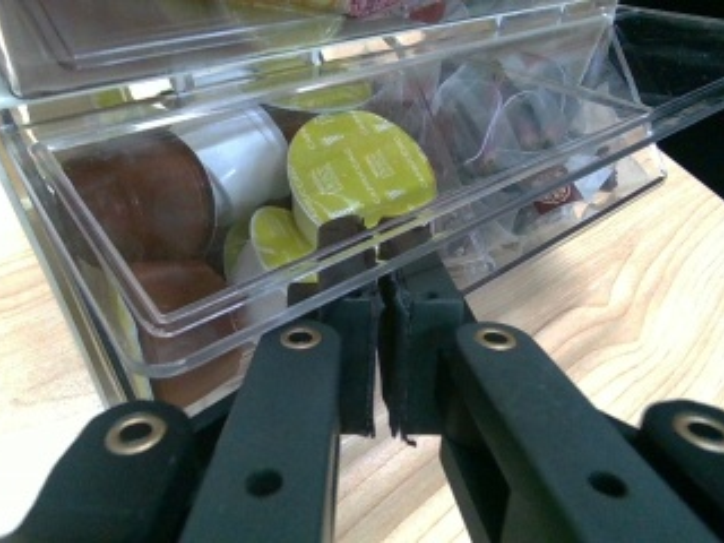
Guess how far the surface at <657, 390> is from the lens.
approx. 27.2 cm
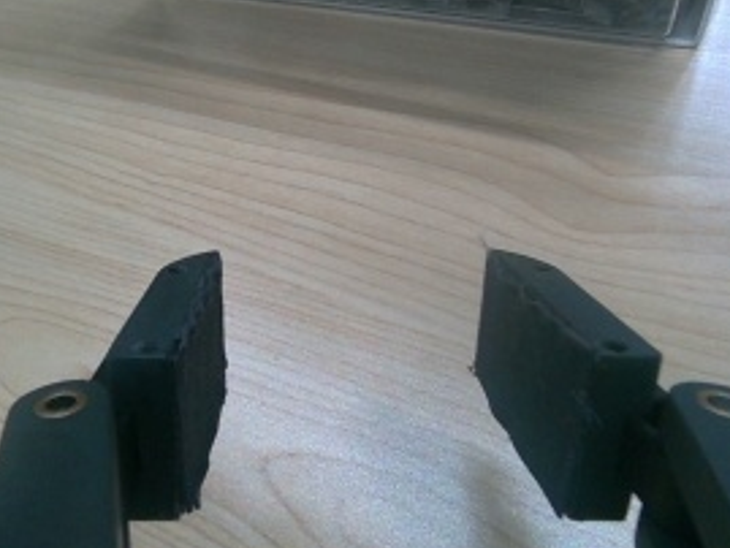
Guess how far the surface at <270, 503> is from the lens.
approx. 12.7 cm
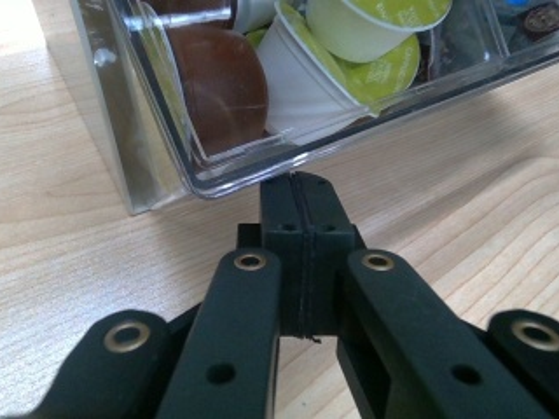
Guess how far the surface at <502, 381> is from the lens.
approx. 5.0 cm
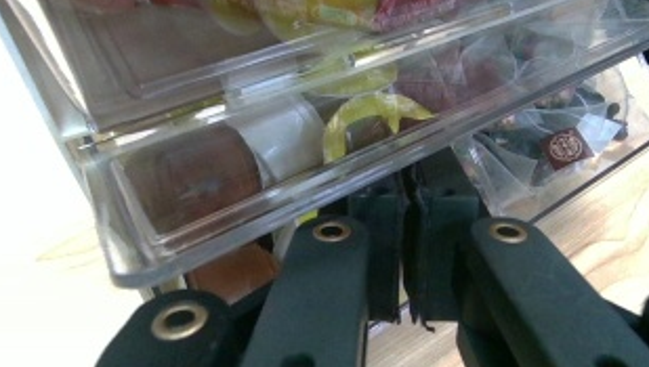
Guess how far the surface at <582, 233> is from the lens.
approx. 27.8 cm
